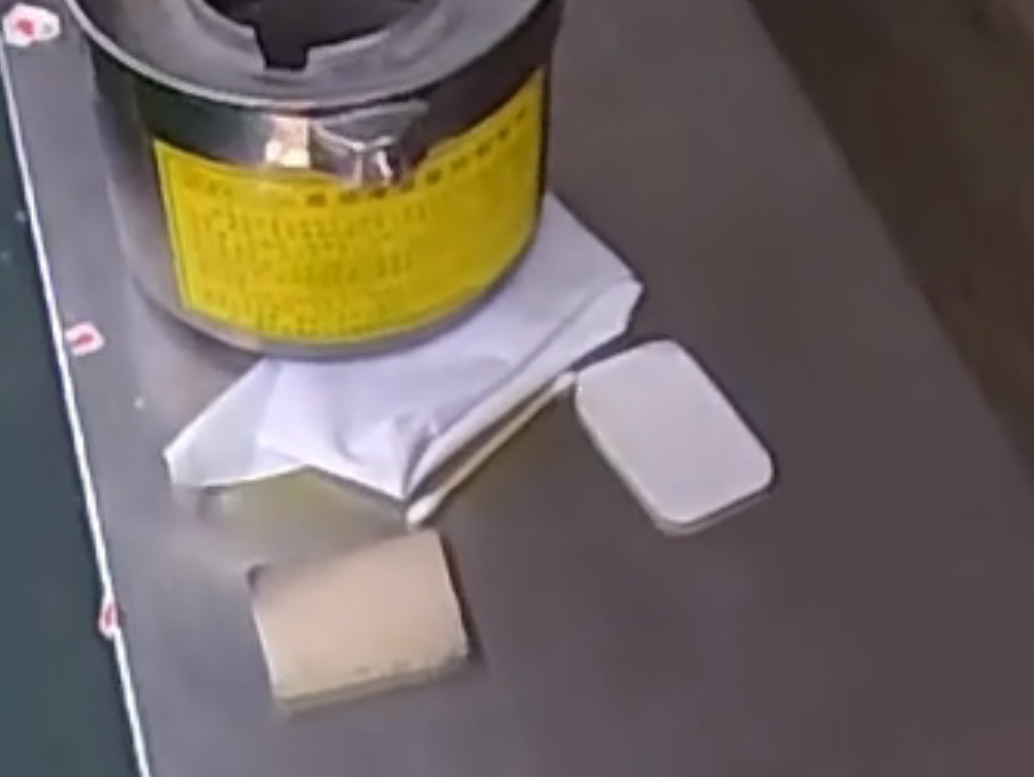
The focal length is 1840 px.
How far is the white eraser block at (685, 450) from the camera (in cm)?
54.1
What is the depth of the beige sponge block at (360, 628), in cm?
50.5
